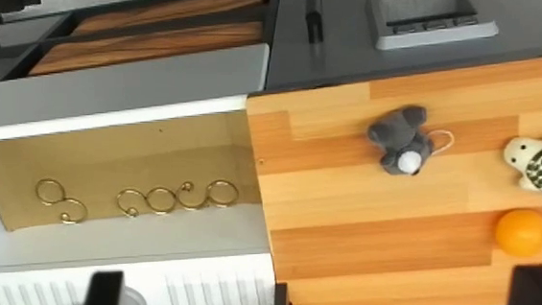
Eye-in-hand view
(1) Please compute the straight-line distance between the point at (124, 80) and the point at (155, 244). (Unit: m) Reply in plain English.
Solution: The segment joining the point at (124, 80) and the point at (155, 244) has a length of 0.174 m.
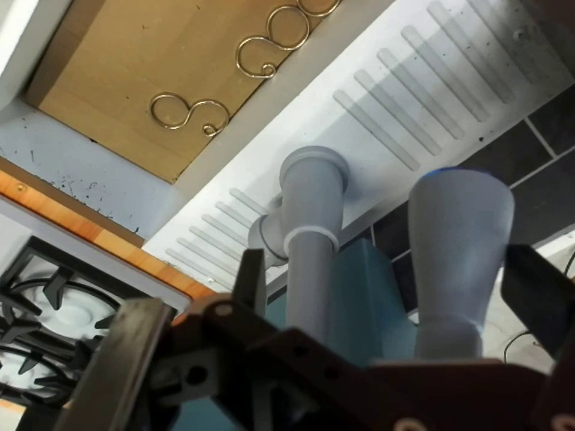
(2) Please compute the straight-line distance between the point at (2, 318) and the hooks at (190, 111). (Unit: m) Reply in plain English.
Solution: The segment joining the point at (2, 318) and the hooks at (190, 111) has a length of 0.270 m.
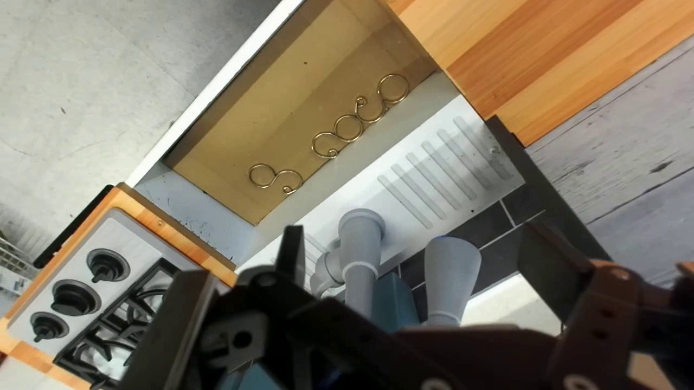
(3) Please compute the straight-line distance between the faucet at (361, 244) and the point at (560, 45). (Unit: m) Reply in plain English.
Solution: The segment joining the faucet at (361, 244) and the point at (560, 45) has a length of 0.238 m.
